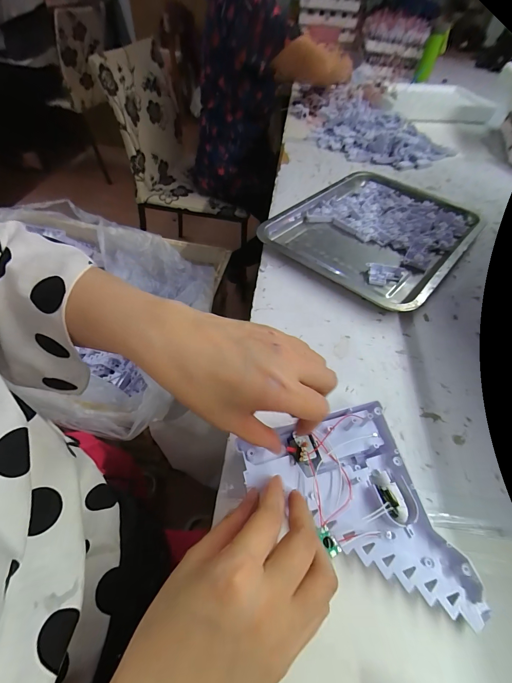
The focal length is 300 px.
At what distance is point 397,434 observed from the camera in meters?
0.290

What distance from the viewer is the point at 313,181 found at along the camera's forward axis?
0.628 metres

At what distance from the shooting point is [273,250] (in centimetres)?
44.9

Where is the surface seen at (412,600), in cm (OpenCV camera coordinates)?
(11.1, 18.4, 21.6)

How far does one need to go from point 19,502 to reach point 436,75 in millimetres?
1883

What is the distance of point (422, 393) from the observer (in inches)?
12.68

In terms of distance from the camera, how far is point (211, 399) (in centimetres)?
19.4

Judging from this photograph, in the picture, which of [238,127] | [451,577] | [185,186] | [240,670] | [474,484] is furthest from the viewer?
[185,186]

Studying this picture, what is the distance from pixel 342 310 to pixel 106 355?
0.720m

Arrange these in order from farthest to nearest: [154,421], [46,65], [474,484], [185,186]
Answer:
[46,65] → [185,186] → [154,421] → [474,484]

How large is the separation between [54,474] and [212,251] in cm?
84.8

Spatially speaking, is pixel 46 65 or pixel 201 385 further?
pixel 46 65

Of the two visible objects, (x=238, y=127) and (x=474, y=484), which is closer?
(x=474, y=484)

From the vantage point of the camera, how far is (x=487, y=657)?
0.639 ft

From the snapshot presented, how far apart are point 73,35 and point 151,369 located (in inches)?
89.78

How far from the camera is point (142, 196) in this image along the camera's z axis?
1.150m

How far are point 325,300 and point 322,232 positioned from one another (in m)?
0.167

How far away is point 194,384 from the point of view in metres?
0.191

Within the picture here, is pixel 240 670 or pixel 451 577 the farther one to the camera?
pixel 451 577

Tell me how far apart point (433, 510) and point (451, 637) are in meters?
0.077

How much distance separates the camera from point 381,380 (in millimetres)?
328

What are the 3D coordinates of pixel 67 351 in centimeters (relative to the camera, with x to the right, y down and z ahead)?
(-16.7, 0.9, 27.0)

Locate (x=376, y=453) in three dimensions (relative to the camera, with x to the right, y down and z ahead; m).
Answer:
(0.105, 0.098, 0.266)
